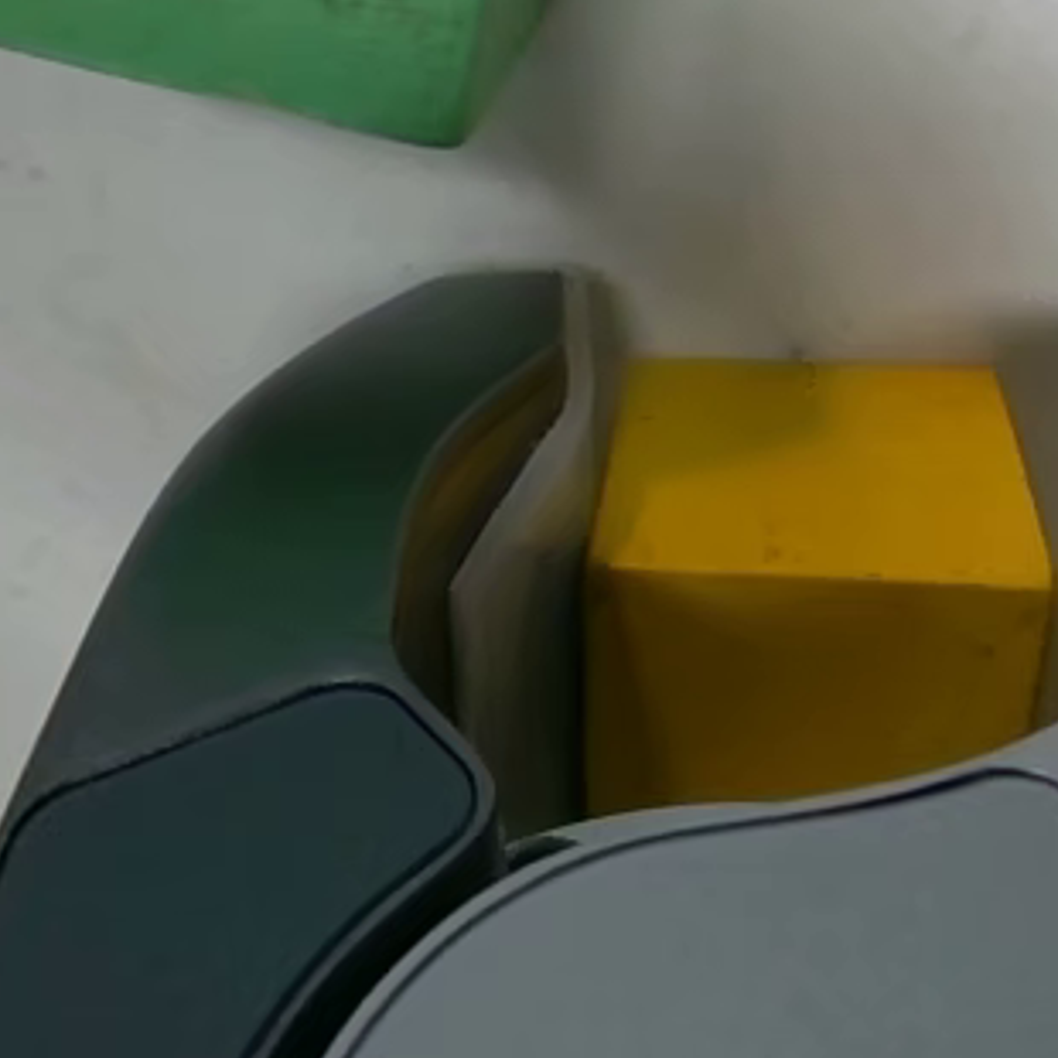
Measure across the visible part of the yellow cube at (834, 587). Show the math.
Actual span ~ 3.8 cm
Edges: (588, 587), (1049, 587)
Span in pixels = 1049 - 588 = 461 px
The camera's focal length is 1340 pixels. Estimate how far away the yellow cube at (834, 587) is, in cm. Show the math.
Distance = focal length * actual span / span in pixels = 1340 * 3.8 / 461 = 11.0 cm
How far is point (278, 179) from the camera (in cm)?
14.2
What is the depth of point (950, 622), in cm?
11.2
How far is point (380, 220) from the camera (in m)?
0.142
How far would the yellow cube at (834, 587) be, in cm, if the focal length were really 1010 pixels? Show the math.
Distance = focal length * actual span / span in pixels = 1010 * 3.8 / 461 = 8.3 cm
